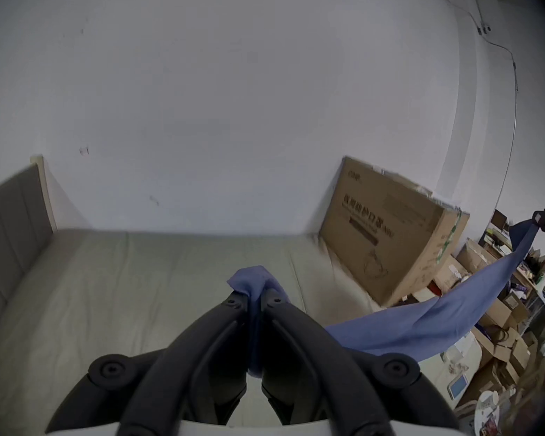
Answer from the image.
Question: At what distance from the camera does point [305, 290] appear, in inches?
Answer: I'd estimate 29.6 inches.

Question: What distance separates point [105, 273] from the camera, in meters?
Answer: Roughly 0.528 meters.

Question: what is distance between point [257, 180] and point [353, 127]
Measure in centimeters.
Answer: Straight line: 58.9 centimeters.

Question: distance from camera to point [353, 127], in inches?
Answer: Estimated at 36.9 inches.

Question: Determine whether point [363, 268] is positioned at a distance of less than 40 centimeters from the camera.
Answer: no

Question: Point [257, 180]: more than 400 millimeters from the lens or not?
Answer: yes

